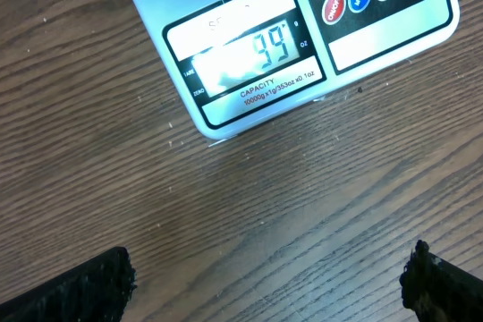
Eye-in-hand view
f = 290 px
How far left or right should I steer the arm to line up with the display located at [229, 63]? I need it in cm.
2.3 cm to the left
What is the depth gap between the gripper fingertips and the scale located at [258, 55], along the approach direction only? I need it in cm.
Approximately 8.7 cm
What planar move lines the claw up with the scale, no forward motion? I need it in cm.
0.7 cm to the left; 5.6 cm up
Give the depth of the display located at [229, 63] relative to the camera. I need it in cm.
Approximately 14.9 cm
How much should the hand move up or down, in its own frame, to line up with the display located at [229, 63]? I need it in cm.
5.2 cm up
